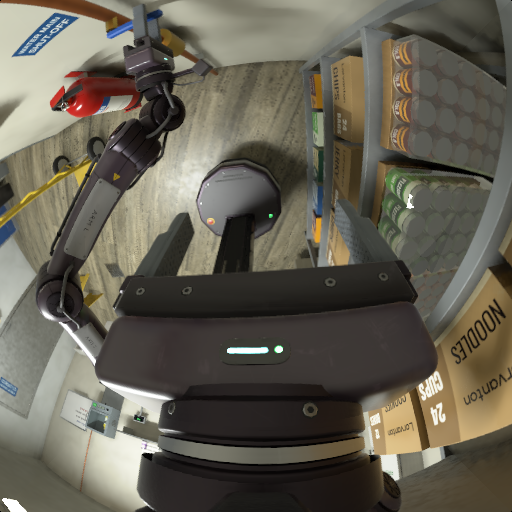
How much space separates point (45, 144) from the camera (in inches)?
42.87

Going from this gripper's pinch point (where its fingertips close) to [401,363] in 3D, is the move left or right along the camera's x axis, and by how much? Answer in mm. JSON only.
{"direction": "right", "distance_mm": 34}

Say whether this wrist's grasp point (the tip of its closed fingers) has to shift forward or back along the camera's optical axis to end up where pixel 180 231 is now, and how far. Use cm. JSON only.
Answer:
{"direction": "back", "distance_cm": 1.8}

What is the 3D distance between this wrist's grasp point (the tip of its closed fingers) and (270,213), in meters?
1.16

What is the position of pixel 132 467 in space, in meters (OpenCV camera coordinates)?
(-1.493, 2.557, 1.416)

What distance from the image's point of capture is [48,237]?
1726mm

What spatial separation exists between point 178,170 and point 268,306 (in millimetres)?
1538

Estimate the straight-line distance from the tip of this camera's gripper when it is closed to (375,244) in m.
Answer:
0.09

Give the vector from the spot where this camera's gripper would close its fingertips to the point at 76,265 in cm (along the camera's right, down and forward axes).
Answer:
(-29.7, 4.6, 10.9)

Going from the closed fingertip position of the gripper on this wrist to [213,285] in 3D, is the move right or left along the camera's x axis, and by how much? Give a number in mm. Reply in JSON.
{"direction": "left", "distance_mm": 20}

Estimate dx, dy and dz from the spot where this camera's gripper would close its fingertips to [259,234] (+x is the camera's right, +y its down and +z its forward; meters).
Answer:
(0.018, -0.107, 1.228)

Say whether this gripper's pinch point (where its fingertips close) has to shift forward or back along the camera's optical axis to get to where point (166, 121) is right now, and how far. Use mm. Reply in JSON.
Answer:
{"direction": "forward", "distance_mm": 112}

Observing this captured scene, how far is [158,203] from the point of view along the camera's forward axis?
5.018 ft

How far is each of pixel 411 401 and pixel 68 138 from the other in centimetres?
238.0

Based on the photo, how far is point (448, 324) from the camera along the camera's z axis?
9.71 inches

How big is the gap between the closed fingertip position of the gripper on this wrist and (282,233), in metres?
1.55

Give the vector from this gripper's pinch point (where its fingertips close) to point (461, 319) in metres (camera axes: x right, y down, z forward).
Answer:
(0.308, 0.127, 0.055)

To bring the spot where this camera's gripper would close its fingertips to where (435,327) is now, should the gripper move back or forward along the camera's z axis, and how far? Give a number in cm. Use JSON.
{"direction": "forward", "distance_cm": 8.6}

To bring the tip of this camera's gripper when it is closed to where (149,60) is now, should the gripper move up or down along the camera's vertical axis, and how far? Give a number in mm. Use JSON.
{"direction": "up", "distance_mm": 250}

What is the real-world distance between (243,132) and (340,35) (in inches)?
36.63
